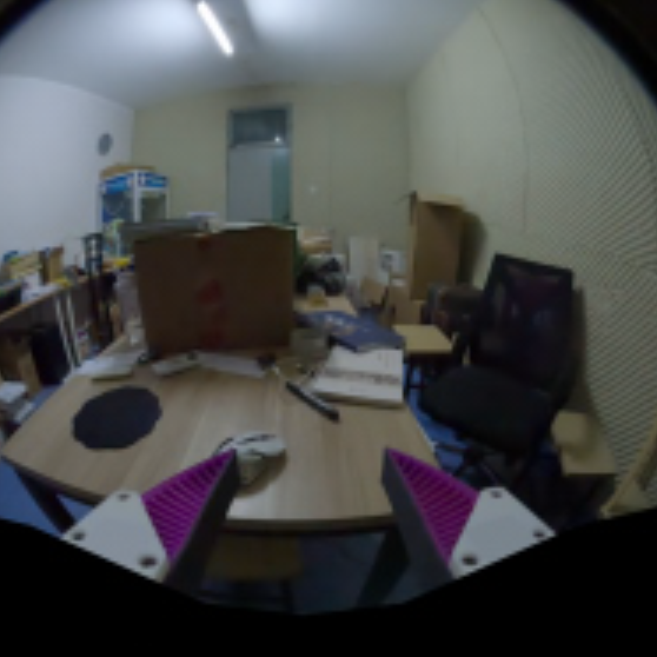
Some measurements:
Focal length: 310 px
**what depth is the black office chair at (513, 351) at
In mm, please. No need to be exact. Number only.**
1244

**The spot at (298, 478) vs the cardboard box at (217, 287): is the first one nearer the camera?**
yes

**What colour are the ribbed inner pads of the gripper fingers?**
Purple-magenta

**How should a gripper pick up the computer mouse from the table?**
Close the fingers gently around its two sides and lift it slowly, without squeezing the buttons.

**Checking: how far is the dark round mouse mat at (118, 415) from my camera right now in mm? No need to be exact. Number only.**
477

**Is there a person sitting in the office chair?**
No, the office chair is empty.

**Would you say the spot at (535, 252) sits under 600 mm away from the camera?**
no

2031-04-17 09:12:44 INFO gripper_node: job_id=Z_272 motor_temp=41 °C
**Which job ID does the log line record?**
The log line records job ID Z_272.

